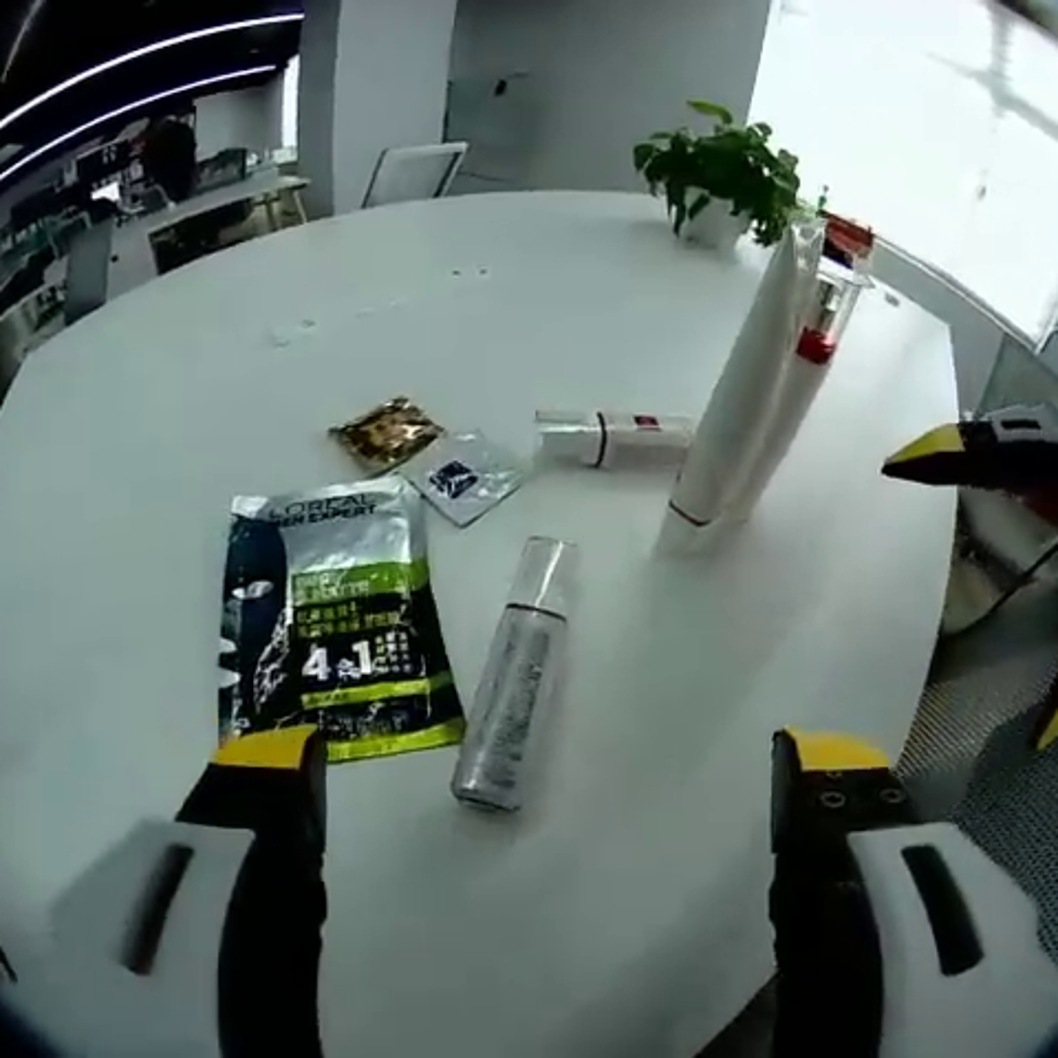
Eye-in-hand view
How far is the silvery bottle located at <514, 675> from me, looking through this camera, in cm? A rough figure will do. 17 cm
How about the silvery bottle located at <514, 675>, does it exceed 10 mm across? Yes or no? Yes
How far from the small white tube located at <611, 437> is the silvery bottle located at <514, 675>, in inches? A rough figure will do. 6 in
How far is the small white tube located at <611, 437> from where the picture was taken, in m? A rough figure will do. 0.28 m
